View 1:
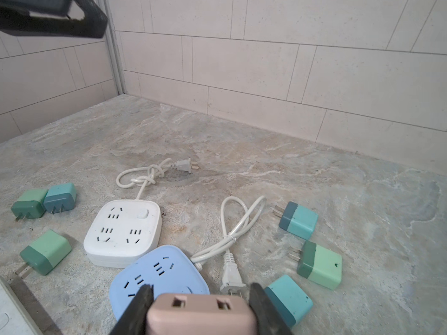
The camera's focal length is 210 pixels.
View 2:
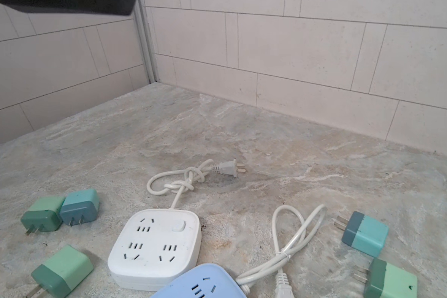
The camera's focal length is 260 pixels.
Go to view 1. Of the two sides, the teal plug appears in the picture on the right.
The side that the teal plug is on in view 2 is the right.
